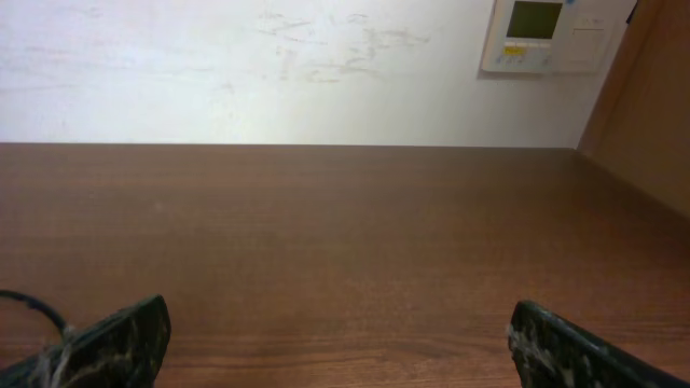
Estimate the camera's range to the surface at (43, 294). Roughly 0.306 m from the viewpoint.
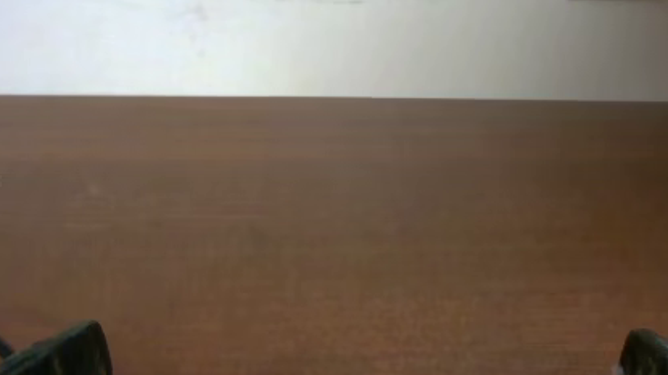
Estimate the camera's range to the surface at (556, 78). Roughly 0.623 m from the viewpoint.
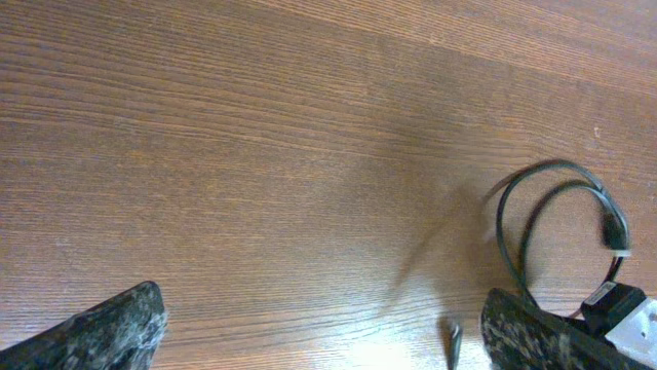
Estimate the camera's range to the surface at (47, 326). Roughly 0.230 m from the viewpoint.
